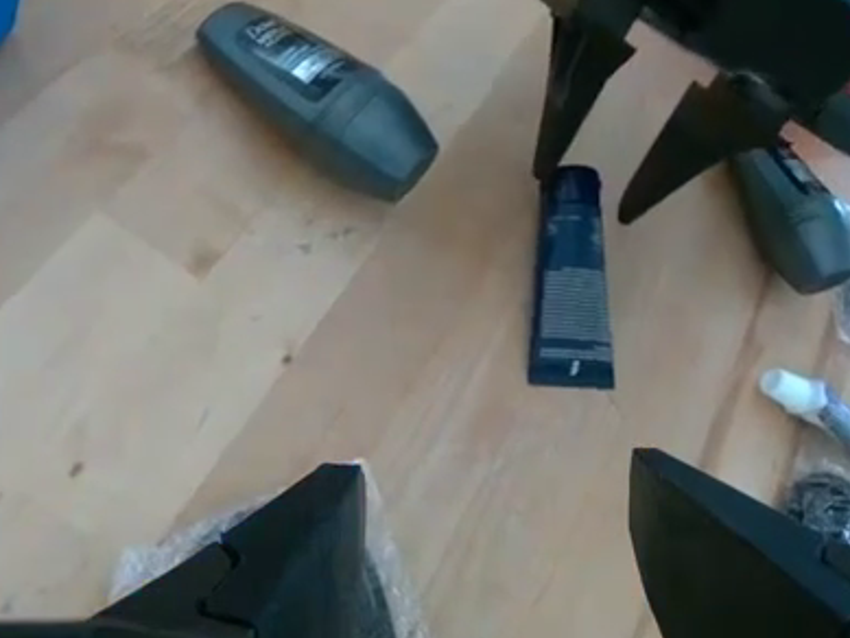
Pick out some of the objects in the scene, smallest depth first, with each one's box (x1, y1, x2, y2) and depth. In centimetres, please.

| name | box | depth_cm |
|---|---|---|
| dark gray bottle | [197, 2, 437, 201] | 28.1 |
| dark blue tube | [529, 166, 614, 389] | 32.3 |

